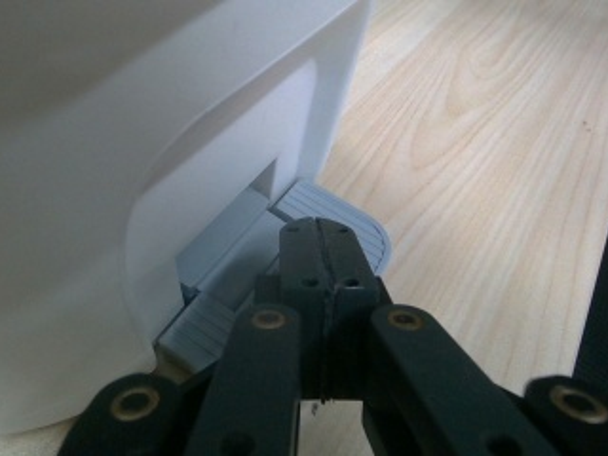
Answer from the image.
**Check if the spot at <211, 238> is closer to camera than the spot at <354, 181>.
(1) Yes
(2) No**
(1)

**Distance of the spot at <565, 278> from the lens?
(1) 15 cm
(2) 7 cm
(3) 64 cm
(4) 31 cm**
(1)

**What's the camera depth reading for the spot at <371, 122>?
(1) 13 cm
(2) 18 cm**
(2)

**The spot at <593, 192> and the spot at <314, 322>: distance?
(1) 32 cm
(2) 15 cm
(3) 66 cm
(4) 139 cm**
(2)

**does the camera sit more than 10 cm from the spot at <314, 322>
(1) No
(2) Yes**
(1)

